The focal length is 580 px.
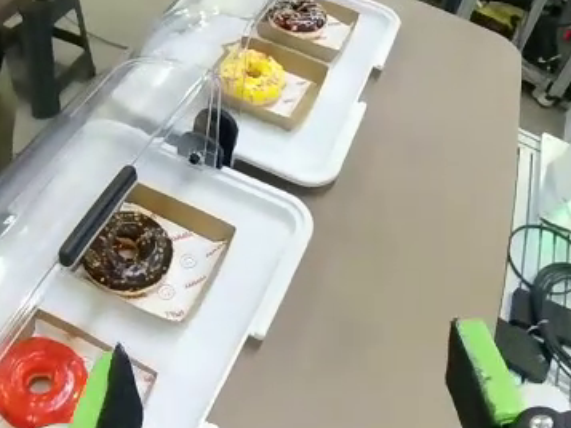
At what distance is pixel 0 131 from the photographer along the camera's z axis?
3.357 ft

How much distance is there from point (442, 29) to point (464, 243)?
0.48m

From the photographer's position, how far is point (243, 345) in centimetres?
57.2

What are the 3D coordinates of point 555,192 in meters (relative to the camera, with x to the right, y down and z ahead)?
(0.499, -0.034, 0.993)

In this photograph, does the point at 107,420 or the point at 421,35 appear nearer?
the point at 107,420

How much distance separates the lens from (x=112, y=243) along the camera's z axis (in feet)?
1.88

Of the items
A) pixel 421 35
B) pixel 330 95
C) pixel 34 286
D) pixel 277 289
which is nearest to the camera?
pixel 34 286

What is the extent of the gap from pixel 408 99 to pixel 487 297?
1.097 feet

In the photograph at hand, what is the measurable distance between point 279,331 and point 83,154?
0.880 feet

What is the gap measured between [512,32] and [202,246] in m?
2.49

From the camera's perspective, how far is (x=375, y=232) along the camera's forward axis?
2.268 feet

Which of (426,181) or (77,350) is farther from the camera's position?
(426,181)

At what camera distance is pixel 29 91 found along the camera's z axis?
1.81m

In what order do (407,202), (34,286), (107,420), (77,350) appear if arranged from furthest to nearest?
(407,202) → (77,350) → (34,286) → (107,420)

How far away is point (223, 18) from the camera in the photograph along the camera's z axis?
58.6 centimetres

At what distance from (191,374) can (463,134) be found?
0.53 metres

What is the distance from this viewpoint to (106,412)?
0.11 metres

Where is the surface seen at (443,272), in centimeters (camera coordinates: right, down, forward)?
(18.9, 7.1, 67.6)

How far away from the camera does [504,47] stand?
1.02 m

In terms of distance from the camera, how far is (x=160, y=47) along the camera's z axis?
0.56 meters

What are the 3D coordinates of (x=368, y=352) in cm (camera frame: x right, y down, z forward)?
(8.8, 14.6, 59.7)

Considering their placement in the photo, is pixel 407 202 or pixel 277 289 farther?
pixel 407 202

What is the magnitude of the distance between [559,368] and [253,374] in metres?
0.50
